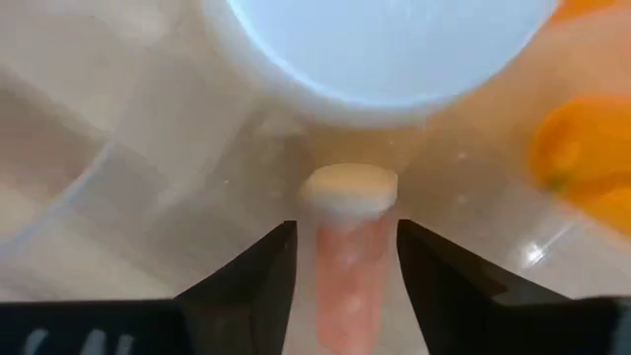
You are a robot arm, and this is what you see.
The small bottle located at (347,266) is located 16 mm from the end effector's fingertips.
